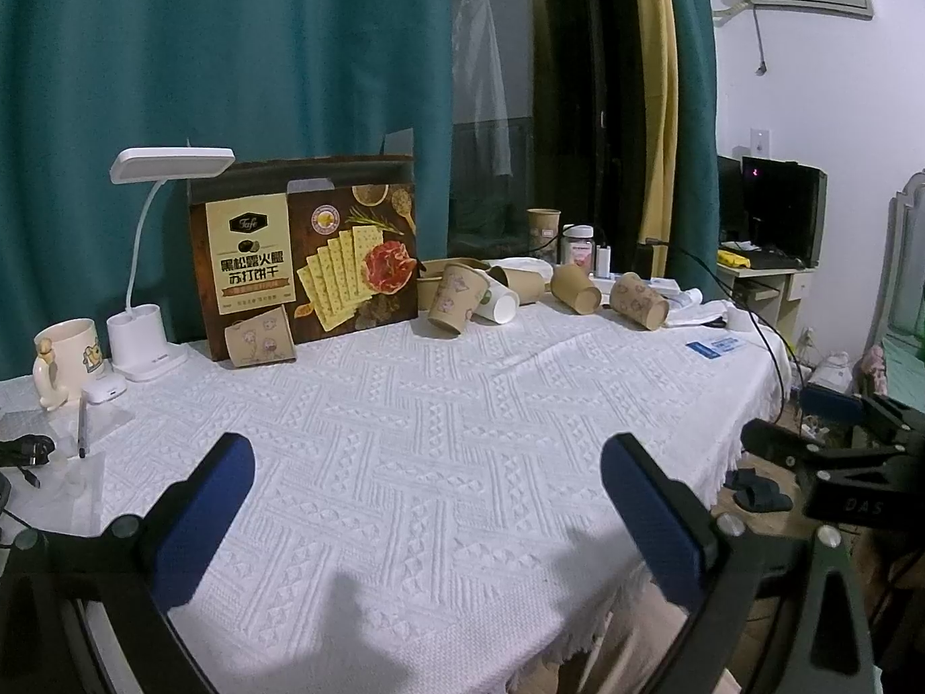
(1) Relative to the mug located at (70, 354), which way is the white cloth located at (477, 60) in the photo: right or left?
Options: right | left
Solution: right
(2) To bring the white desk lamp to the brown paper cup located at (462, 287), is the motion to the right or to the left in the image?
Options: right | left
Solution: right
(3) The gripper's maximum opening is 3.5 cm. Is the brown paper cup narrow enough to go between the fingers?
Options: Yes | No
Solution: No
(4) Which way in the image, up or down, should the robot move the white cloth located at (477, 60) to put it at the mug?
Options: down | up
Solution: down
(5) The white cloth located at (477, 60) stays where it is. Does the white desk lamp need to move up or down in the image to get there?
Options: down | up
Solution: up
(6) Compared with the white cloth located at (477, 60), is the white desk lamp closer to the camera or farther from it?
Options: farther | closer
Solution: closer
